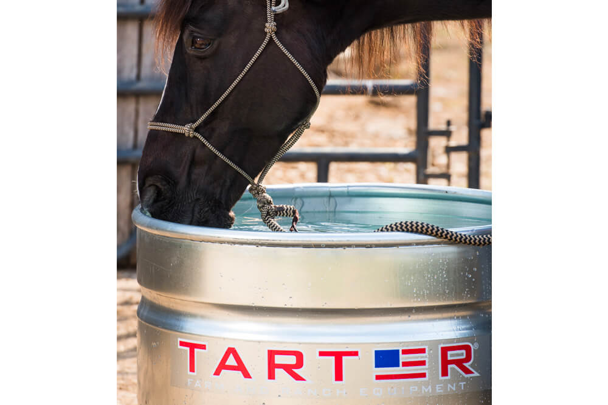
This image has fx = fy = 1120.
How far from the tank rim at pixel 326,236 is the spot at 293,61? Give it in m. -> Straight line: 0.70m.
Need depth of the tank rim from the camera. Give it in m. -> 2.48m from the camera.
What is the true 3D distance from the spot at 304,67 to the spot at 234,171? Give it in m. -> I'd say 0.34m.
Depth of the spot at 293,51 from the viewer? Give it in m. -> 3.01m.
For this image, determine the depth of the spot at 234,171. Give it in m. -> Roughly 3.05m from the viewpoint.
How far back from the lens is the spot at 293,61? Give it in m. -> I'd estimate 3.00m.
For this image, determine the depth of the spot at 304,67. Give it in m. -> Maybe 3.02m.
